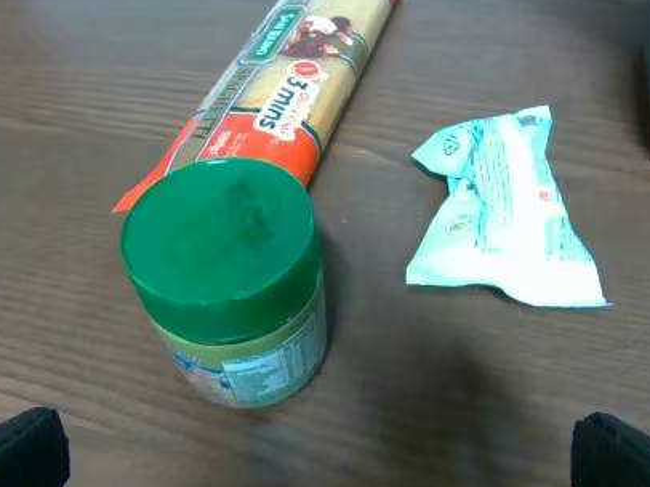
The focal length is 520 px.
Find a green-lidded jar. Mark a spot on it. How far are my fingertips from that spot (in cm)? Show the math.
Where the fingertips would meet: pixel (311, 439), depth ~ 9.5 cm
Green-lidded jar: pixel (220, 233), depth ~ 17.1 cm
Ahead = object depth - fingertip depth = 17.1 - 9.5 = 7.6 cm
Right of the fingertips ~ -3.1 cm
Down from the fingertips ~ -4.1 cm
Straight-line distance = sqrt(ahead**2 + right**2 + down**2) = sqrt(7.6**2 + (-3.1)**2 + (-4.1)**2) = 9.2 cm
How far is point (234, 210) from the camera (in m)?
0.18
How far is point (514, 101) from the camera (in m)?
0.34
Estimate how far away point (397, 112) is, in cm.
33.8
